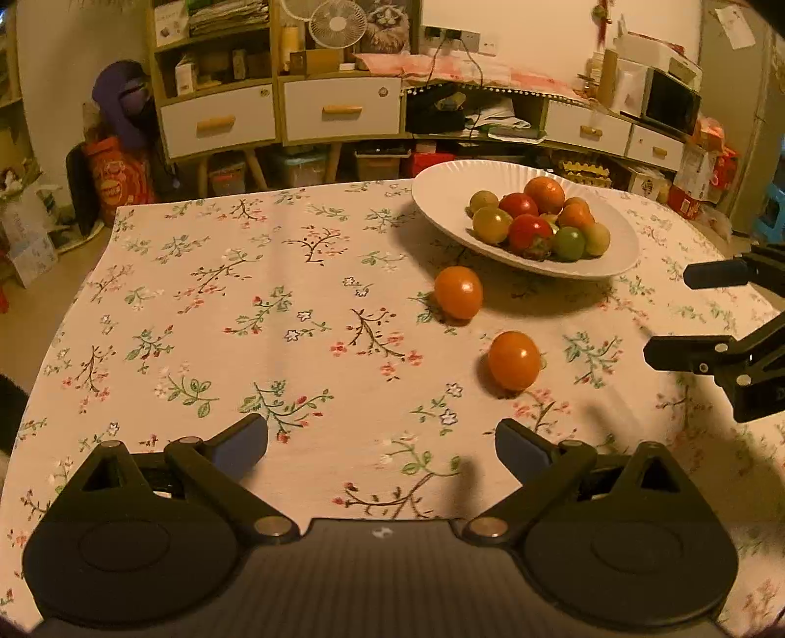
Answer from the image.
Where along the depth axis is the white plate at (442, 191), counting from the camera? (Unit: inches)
12.6 in
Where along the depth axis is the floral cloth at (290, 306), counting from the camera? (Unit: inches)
9.4 in
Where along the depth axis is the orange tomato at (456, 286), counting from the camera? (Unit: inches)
9.0 in
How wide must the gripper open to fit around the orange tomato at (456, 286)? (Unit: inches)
1.2 in
